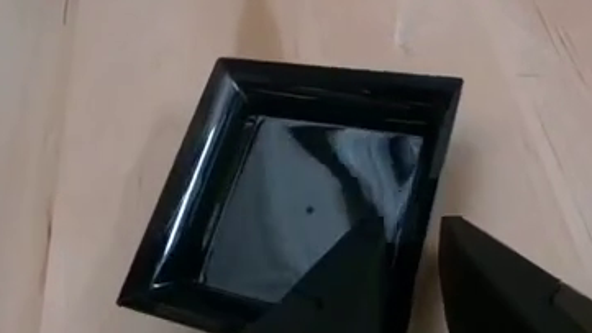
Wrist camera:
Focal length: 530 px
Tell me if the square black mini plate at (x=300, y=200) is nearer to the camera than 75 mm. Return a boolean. false
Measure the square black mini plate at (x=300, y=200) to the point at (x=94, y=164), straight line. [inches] 3.0
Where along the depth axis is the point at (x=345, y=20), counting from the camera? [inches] 6.0
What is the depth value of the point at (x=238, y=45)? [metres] 0.164
